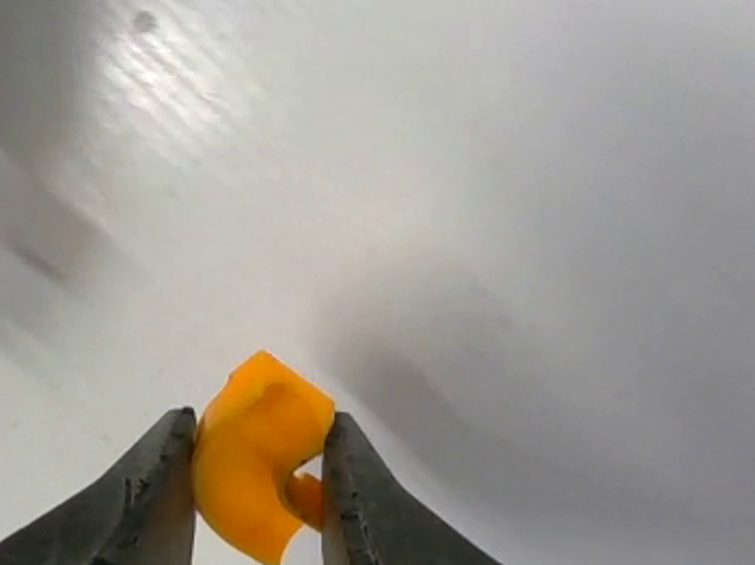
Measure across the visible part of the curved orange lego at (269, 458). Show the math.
Physical size: about 2.9 cm
Opposite edges: (218, 533), (318, 389)
Size in pixels = sqrt((318 - 218)^2 + (533 - 389)^2) = 175 px
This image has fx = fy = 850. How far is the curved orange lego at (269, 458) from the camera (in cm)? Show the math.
Distance = focal length * physical size / size in pixels = 850 * 2.9 / 175 = 14.1 cm
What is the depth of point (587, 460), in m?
0.178
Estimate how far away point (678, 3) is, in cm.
14.2
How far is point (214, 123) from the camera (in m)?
0.167
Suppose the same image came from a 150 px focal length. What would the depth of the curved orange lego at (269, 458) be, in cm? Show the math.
Distance = focal length * physical size / size in pixels = 150 * 2.9 / 175 = 2.5 cm
